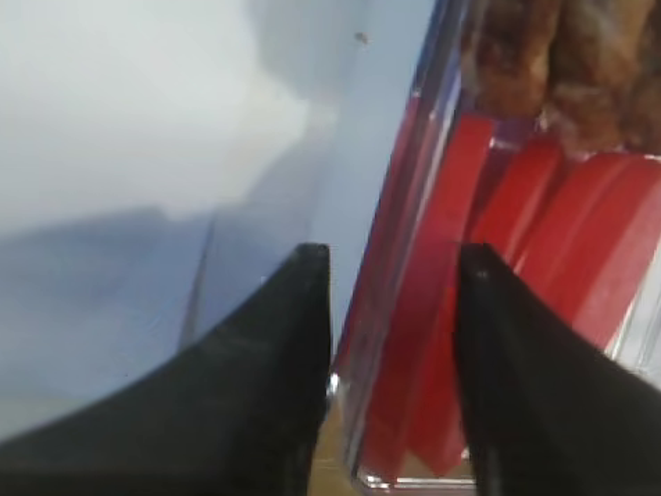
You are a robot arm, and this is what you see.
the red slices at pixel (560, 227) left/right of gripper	Right
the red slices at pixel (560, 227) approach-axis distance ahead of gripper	0.024 metres
